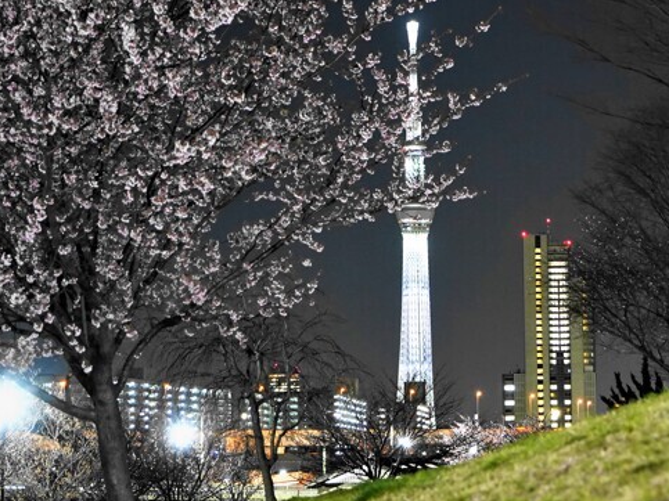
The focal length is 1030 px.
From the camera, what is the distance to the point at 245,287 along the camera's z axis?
21.7m

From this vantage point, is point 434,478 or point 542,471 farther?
point 434,478

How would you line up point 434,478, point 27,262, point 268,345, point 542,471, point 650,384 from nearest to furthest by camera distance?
point 542,471 < point 434,478 < point 27,262 < point 650,384 < point 268,345

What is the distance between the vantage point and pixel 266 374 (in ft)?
120

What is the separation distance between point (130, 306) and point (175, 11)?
19.5 feet

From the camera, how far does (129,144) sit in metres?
20.6

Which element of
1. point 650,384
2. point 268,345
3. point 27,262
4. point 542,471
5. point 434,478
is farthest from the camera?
point 268,345

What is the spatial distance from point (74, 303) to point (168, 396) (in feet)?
137

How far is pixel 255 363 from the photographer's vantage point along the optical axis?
36090mm

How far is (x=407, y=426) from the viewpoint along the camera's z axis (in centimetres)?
4743

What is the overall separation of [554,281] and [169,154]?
33.1 metres

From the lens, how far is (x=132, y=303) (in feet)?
65.9

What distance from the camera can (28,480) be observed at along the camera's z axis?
181ft

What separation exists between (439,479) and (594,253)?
72.3 ft

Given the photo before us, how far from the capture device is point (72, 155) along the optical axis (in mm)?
19976

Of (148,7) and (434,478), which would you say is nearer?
(434,478)

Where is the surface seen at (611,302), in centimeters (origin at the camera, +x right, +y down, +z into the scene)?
(893, 168, 3264)

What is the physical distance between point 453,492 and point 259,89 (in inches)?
481

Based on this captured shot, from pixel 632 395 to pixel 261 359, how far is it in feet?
47.7

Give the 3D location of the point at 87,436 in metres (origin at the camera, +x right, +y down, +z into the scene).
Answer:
(-14.19, 10.77, 62.17)

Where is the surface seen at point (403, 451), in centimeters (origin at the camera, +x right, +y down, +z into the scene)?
(297, 850, 4388)

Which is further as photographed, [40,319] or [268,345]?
[268,345]

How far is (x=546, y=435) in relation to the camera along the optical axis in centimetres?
1207
